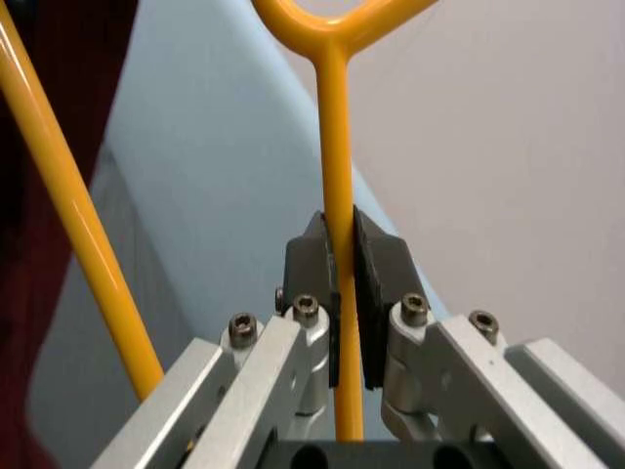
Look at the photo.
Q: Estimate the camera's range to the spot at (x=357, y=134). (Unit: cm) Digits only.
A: 66.3
